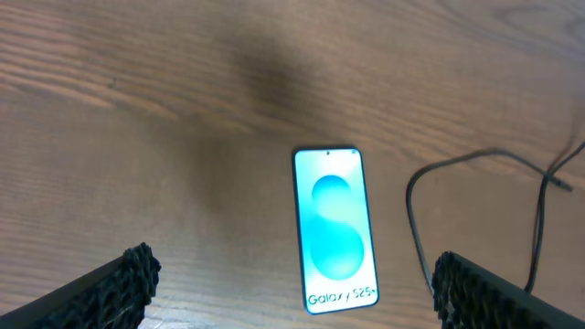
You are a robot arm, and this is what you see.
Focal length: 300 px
With 3.3 inches more along my pointing direction, would I still be short of the phone? Answer yes or no.
yes
Say whether the arm needs to shift left or right to align with the phone.
right
